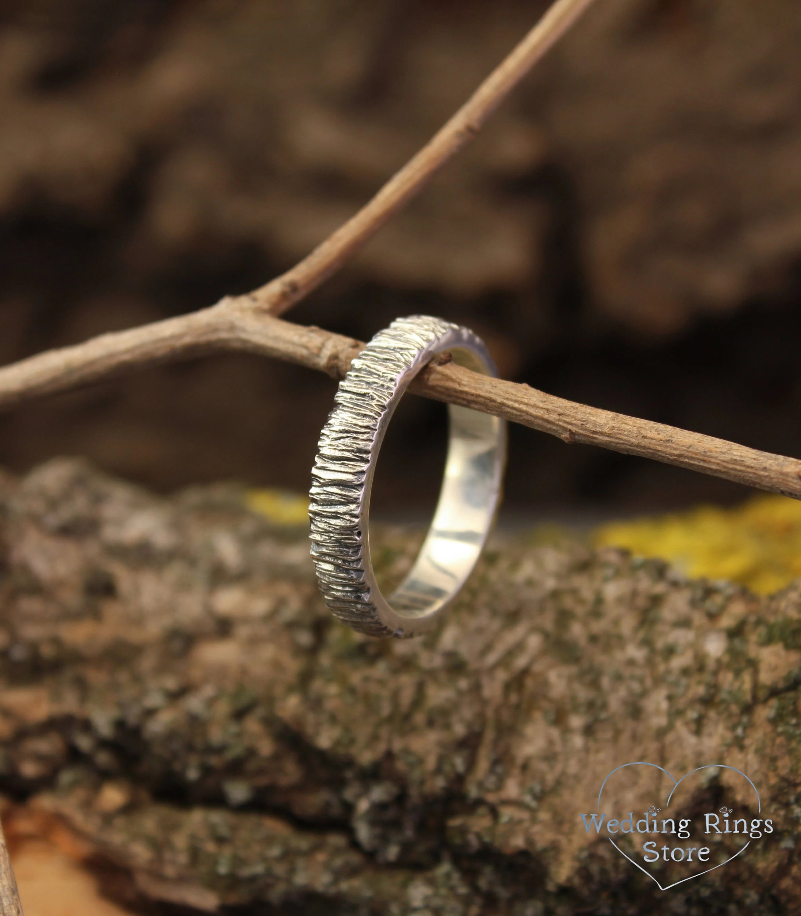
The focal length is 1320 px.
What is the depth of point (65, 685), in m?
0.106
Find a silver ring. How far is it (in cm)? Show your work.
Position in the image: (358, 472)
Edges: (380, 634), (424, 315)
Size in the image = sqrt((424 - 380)**2 + (634 - 315)**2) = 322 px
Physical size ~ 2.1 cm
Distance from the camera = focal length * physical size / size in the image = 1320 * 2.1 / 322 = 8.6 cm
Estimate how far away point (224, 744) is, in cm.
10.1
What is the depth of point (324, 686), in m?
0.103
